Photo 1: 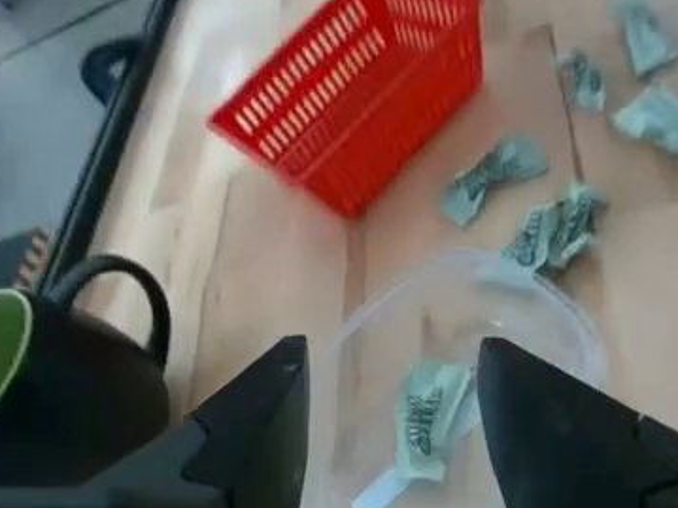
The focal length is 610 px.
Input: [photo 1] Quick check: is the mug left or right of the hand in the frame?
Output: Left.
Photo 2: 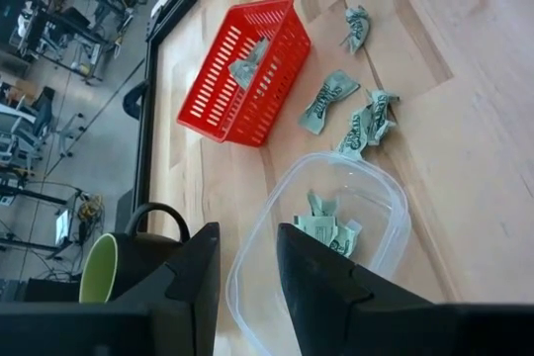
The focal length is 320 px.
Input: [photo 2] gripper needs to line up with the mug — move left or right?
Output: Left.
